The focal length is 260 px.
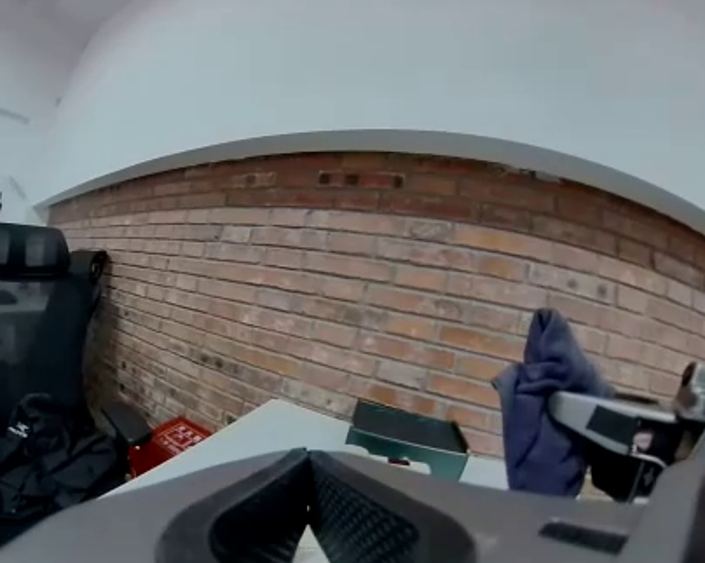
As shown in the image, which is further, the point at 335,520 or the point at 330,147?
the point at 330,147

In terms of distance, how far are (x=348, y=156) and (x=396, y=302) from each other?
415 mm

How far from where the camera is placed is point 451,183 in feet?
2.097

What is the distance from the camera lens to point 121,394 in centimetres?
86.0

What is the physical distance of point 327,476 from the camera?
0.268 ft

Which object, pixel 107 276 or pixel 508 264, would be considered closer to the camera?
pixel 508 264

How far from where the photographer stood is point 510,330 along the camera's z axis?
574mm

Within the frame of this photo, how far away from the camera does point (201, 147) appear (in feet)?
2.164

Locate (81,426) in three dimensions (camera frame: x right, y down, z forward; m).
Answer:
(-0.848, 0.439, 0.484)

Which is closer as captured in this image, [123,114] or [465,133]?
[465,133]

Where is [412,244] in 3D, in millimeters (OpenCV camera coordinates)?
(146, -89, 646)

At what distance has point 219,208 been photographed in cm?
79.6

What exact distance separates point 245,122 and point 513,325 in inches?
32.79

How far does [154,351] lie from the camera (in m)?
0.816

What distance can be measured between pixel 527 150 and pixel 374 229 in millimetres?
385

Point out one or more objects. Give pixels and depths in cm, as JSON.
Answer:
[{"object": "brick wall", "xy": [323, 284], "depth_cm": 68.5}, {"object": "cloth", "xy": [543, 408], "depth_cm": 17.9}]

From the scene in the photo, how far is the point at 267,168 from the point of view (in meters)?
0.764

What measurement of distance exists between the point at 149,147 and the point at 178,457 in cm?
98.6
